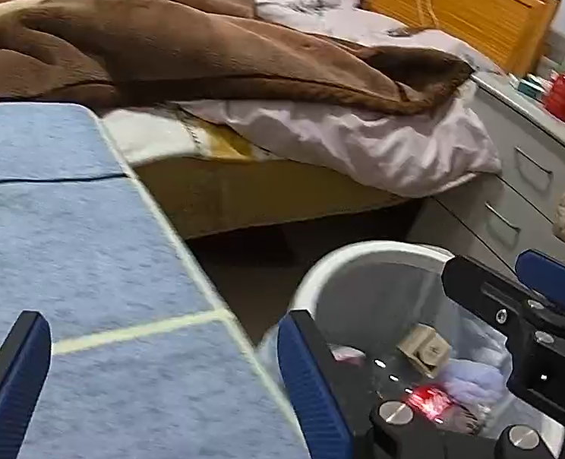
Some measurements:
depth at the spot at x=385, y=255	39 cm
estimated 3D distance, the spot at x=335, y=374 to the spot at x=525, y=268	17 cm
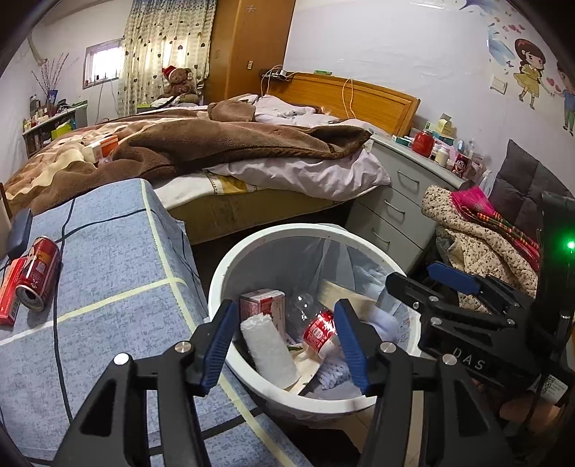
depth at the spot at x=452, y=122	75 cm
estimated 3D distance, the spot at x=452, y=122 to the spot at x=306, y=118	83 cm
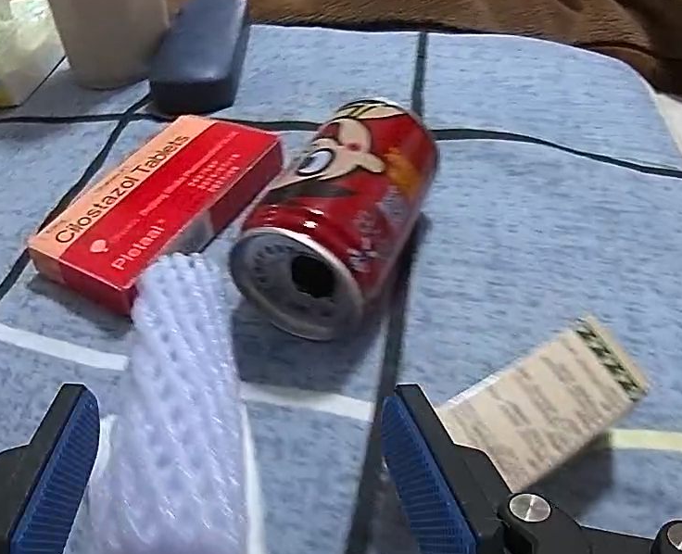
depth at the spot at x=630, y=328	19 cm
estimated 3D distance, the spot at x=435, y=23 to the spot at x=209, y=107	29 cm
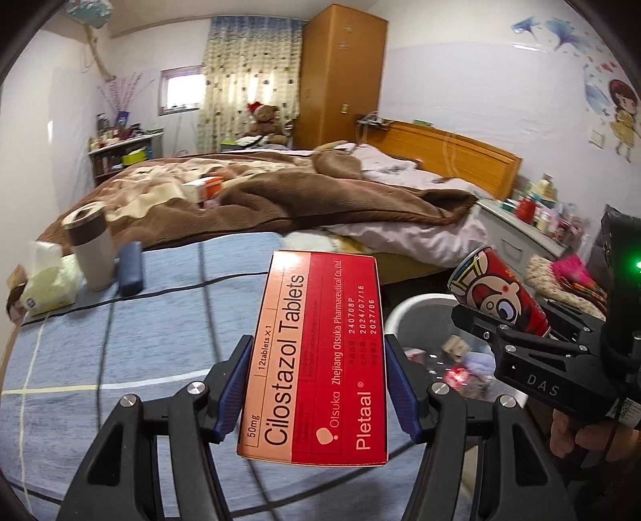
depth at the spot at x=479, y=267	15 cm
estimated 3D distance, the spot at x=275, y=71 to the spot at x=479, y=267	280 cm
